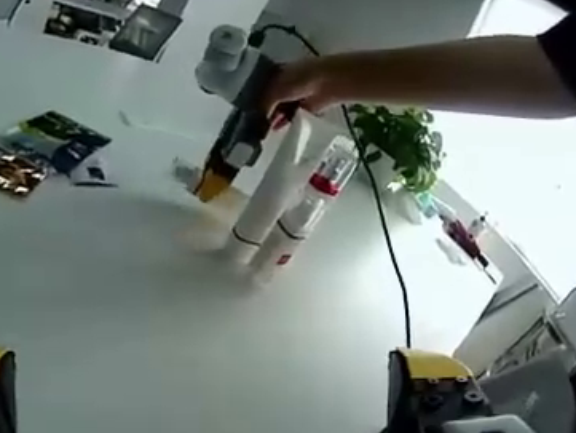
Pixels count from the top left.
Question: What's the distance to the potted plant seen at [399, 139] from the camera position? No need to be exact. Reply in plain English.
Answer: The range from the camera to the potted plant seen at [399, 139] is 42 in.

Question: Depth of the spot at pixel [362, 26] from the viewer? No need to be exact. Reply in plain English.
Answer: The z-distance from the camera to the spot at pixel [362, 26] is 111 in.

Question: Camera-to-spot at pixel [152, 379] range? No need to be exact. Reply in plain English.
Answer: The spot at pixel [152, 379] is at a depth of 8 in.

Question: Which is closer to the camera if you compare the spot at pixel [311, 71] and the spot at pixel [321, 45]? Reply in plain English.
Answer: Comparing how far the spot at pixel [311, 71] and the spot at pixel [321, 45] are from the camera, the nearer is the spot at pixel [311, 71].

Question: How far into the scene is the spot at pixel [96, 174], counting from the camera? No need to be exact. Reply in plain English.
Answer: The distance between the lens and the spot at pixel [96, 174] is 14 in.

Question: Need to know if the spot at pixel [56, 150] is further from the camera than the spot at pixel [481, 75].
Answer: Yep

